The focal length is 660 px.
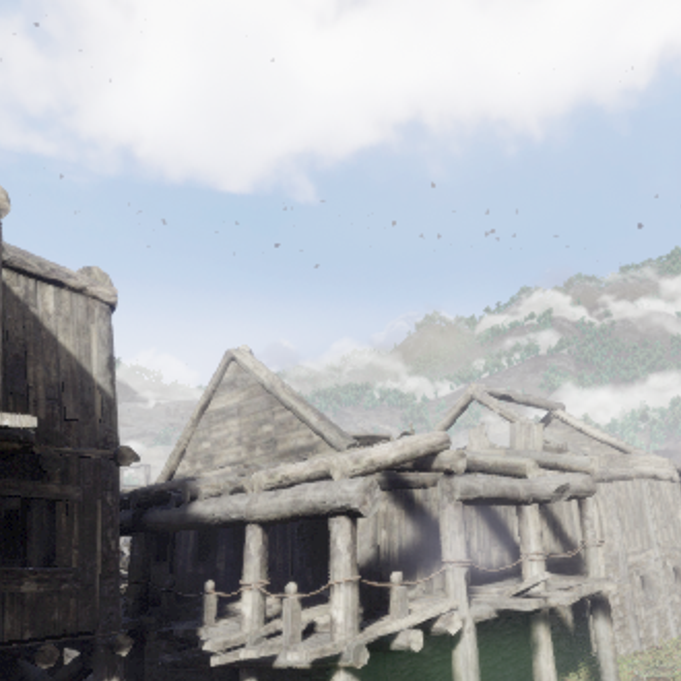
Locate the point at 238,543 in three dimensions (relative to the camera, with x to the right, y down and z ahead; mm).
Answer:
(-2299, 4867, 15544)

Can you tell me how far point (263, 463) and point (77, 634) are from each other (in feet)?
20.5

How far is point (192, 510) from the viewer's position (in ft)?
43.0

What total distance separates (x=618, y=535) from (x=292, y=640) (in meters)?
12.0

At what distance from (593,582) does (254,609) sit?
6.85 metres

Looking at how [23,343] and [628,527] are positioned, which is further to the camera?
[628,527]

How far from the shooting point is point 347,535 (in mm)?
9668

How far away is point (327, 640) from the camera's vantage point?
9.53 metres

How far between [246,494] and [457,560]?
402 cm

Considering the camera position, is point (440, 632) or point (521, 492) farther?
point (521, 492)

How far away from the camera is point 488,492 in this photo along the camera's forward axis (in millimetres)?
11561

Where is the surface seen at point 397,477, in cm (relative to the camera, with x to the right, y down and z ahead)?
(120, 288, 1321)

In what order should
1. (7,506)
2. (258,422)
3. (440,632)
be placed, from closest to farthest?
(440,632) < (7,506) < (258,422)

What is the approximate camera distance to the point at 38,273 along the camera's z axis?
1103 cm

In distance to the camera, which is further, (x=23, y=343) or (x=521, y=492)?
(x=521, y=492)

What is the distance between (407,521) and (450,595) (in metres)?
2.81

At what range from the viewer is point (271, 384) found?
15.9 meters

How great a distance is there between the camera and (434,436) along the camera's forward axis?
11.6 meters

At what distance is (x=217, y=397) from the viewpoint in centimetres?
1792

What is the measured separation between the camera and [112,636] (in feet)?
33.6

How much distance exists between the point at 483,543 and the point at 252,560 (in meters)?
5.68

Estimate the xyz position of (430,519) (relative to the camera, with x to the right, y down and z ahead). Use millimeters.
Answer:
(1942, 3878, 13578)

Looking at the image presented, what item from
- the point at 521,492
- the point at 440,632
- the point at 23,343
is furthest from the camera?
the point at 521,492
